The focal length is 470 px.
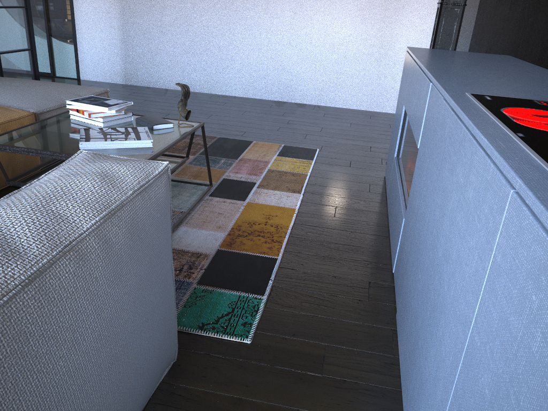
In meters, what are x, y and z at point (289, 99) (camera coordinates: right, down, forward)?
(0.17, -1.23, 5.33)

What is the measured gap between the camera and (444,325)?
101 centimetres

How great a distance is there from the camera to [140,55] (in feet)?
17.9

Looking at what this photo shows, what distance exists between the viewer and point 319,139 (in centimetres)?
399

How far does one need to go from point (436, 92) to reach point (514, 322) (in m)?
1.10

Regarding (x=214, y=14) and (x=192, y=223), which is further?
(x=214, y=14)

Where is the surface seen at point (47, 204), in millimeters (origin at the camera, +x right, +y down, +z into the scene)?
(-445, -9, 932)

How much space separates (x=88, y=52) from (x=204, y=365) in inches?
200

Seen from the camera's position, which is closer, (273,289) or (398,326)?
(398,326)

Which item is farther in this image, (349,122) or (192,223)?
(349,122)

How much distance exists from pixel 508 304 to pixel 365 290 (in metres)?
1.27

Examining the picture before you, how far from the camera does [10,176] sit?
261 centimetres

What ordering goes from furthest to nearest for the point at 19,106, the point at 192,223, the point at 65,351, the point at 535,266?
the point at 19,106, the point at 192,223, the point at 65,351, the point at 535,266

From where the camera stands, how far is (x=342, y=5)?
4.85m

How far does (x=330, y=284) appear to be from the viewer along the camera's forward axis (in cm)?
195

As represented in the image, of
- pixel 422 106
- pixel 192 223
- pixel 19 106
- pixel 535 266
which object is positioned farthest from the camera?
pixel 19 106

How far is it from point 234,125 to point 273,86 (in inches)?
51.6

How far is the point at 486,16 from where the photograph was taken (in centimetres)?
897

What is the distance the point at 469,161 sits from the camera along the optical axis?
3.29ft

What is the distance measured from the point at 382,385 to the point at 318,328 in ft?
1.01

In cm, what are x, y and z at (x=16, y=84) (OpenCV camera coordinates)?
(-173, -84, 319)

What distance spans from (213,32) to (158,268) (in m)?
4.55

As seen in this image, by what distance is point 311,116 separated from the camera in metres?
4.76
